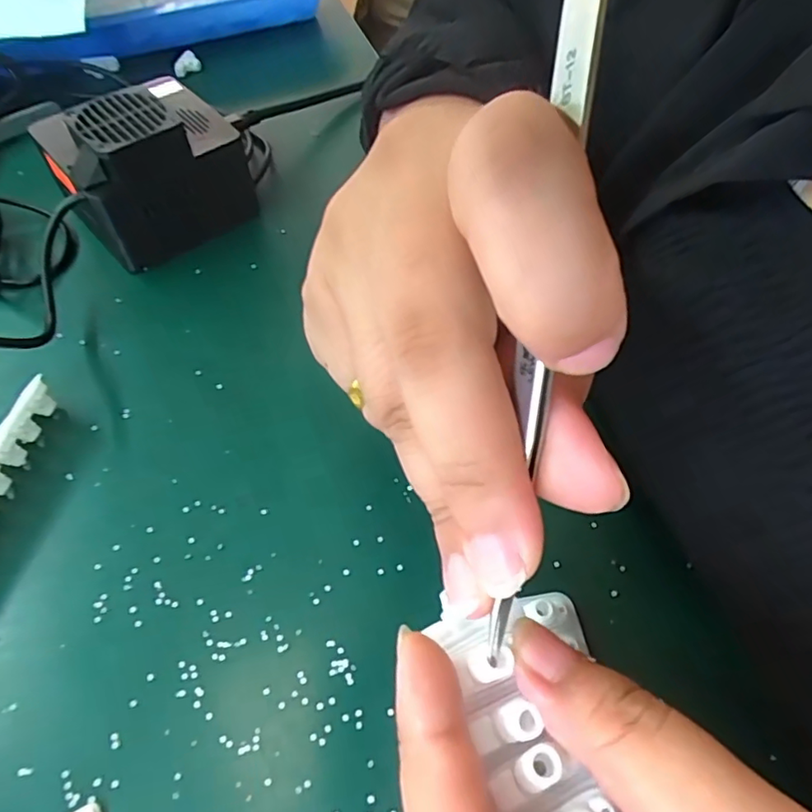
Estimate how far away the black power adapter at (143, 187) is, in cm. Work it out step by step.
Endpoints: (76, 214), (239, 133)
Physical size ≈ 8.9 cm
Size in the image = √((239 − 76)² + (214 − 133)²) = 182 px
Focal length ≈ 570 px
Depth = focal length × physical size / size in the image = 570 × 8.9 / 182 = 27.9 cm
